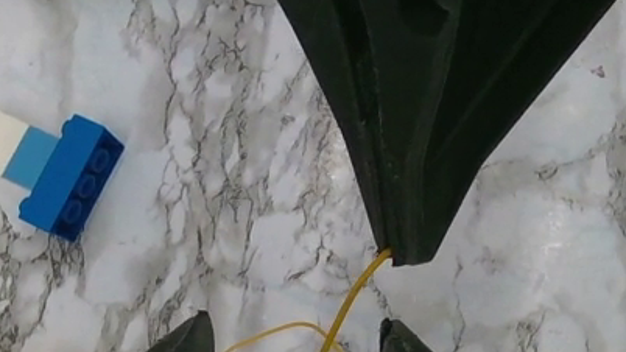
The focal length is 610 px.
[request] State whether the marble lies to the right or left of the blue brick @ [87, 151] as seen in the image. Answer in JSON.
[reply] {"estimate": "right"}
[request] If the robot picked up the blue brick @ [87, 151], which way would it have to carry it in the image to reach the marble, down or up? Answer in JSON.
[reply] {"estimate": "down"}
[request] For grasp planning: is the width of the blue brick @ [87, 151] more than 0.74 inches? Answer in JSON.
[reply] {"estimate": true}
